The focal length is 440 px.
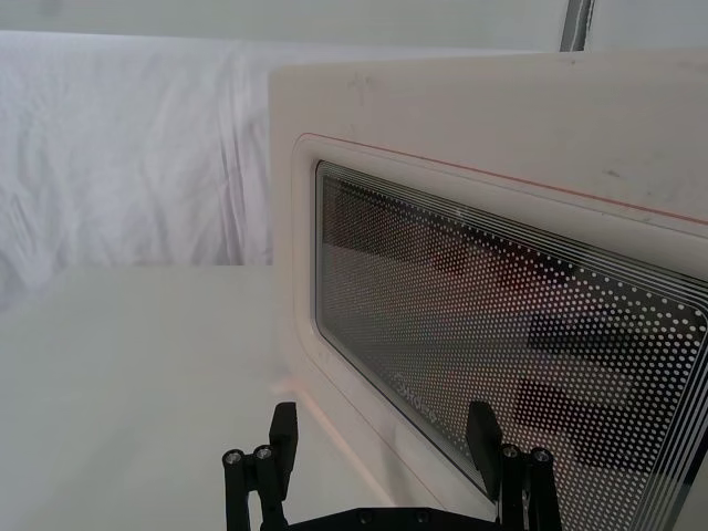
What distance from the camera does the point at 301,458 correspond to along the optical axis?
312mm

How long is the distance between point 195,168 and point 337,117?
47.6 centimetres

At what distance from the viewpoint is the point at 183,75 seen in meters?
0.606

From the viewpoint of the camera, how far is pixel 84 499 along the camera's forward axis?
0.922ft

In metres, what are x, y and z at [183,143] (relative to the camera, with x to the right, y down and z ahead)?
(-0.253, -0.180, 0.635)

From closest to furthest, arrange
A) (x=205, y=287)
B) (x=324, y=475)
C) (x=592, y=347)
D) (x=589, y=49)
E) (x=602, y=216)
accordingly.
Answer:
(x=602, y=216)
(x=592, y=347)
(x=324, y=475)
(x=205, y=287)
(x=589, y=49)

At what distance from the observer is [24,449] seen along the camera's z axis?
0.316 metres

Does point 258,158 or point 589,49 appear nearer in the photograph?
point 258,158

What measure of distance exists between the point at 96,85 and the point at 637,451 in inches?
28.22

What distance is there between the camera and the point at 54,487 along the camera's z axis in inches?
11.35

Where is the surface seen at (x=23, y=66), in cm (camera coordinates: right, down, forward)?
(-45.2, -27.1, 59.0)

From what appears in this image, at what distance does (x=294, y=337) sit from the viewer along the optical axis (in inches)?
13.83

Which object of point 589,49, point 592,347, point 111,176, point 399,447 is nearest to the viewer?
point 592,347

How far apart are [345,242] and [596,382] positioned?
0.156 m

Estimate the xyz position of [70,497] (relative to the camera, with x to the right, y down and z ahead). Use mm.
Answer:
(-186, 150, 282)

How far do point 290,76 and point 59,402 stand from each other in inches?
12.68

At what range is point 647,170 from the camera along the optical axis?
11.9 cm

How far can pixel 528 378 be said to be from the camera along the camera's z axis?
180 millimetres

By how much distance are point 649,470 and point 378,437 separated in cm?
15.7

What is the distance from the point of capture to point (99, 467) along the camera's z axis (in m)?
0.304

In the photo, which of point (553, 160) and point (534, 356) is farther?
point (534, 356)

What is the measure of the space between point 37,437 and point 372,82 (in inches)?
13.73

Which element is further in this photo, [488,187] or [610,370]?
[488,187]
